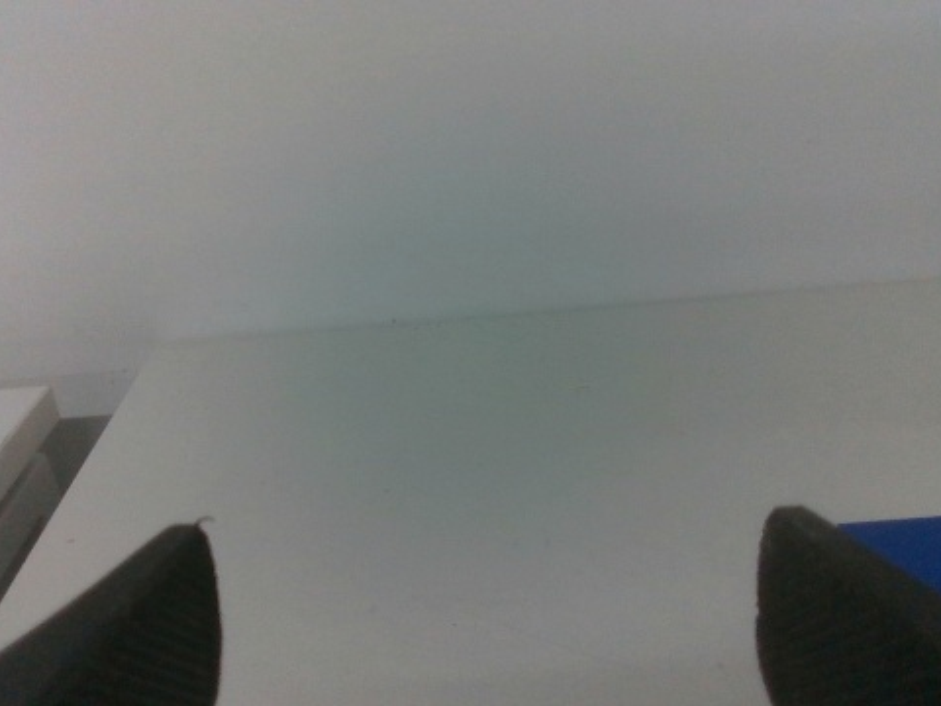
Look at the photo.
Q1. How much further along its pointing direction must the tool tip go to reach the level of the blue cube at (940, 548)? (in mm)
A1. ~162 millimetres

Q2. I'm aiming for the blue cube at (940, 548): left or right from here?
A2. right

